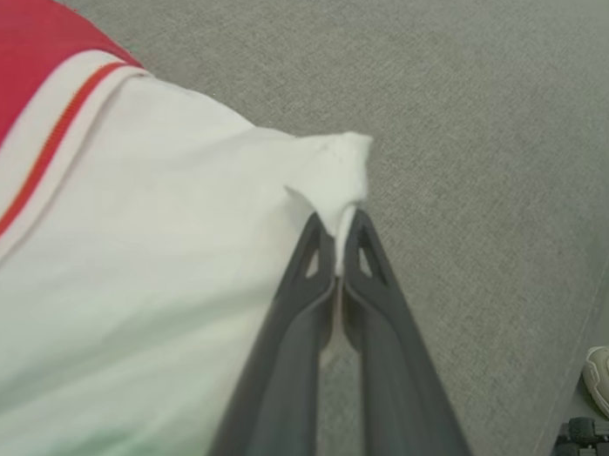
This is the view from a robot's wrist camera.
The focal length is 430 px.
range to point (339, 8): 9.8 in
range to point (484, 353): 6.8 in
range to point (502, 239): 7.8 in
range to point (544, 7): 12.5 in
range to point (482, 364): 6.7 in
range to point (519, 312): 7.3 in
